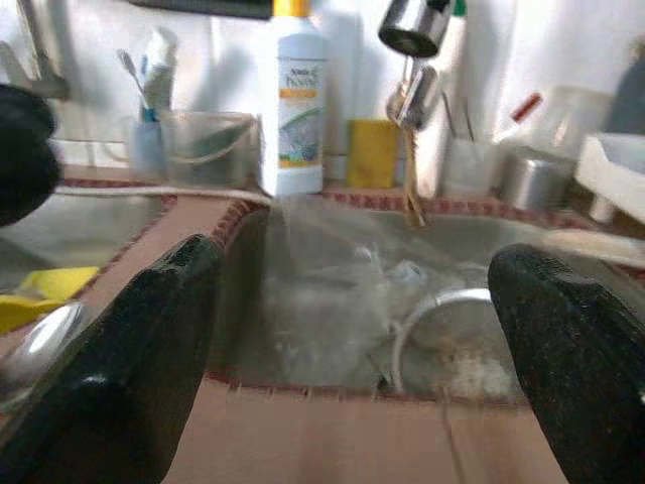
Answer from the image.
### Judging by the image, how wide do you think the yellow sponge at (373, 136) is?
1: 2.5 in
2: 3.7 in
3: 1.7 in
1: 2.5 in

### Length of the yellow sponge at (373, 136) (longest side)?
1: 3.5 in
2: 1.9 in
1: 3.5 in

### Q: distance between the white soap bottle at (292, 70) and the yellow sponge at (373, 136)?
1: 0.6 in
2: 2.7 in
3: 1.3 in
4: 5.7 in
4: 5.7 in

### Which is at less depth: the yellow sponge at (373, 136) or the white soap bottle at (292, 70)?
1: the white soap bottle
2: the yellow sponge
1: the white soap bottle

